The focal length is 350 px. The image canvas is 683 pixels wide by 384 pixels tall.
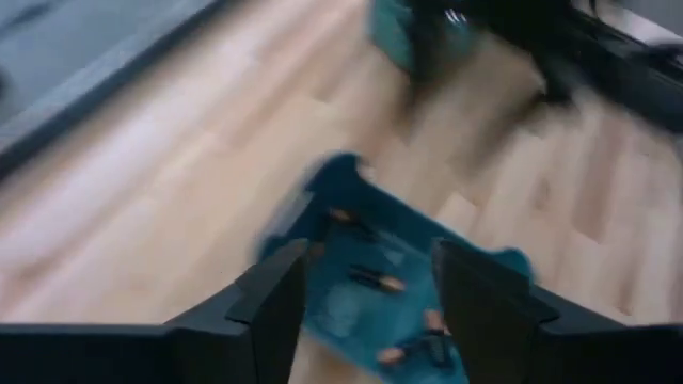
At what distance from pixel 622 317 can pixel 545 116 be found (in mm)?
264

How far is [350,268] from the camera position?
0.340m

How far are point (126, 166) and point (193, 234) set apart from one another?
10.2 cm

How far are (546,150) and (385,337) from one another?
32.4cm

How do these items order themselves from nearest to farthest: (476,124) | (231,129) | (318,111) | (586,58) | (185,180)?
(185,180) → (231,129) → (318,111) → (476,124) → (586,58)

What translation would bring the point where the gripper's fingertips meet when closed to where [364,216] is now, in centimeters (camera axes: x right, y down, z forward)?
(1.1, 0.3, 24.6)

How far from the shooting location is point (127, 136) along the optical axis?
0.362 metres

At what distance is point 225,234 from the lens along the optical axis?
337 millimetres

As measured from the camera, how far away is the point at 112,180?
340mm

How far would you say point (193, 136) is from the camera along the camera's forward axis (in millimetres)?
375

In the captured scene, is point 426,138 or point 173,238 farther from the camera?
point 426,138

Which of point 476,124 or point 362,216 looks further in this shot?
point 476,124

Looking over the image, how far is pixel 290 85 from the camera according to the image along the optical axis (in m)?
0.425

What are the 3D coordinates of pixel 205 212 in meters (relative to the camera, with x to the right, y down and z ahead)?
(-0.137, 0.018, 0.343)

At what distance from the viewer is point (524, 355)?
6.3 cm

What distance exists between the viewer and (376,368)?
0.304 meters

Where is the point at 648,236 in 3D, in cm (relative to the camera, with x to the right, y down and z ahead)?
(37.4, 5.1, 41.9)

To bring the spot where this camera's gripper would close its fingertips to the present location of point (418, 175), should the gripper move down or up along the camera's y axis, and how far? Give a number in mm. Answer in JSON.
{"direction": "up", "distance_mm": 42}

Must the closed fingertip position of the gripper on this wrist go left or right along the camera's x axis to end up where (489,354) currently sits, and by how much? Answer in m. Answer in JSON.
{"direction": "right", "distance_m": 0.022}

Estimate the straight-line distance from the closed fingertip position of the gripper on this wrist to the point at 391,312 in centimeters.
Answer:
24.0

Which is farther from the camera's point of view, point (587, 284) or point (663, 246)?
point (663, 246)

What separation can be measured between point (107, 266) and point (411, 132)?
0.348 meters

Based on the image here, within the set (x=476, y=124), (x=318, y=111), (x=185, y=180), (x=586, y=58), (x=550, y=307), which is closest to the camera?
(x=550, y=307)

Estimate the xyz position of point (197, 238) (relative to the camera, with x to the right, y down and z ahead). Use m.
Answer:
(-0.140, 0.042, 0.331)

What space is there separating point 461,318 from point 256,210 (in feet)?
0.955

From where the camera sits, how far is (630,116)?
0.503 metres
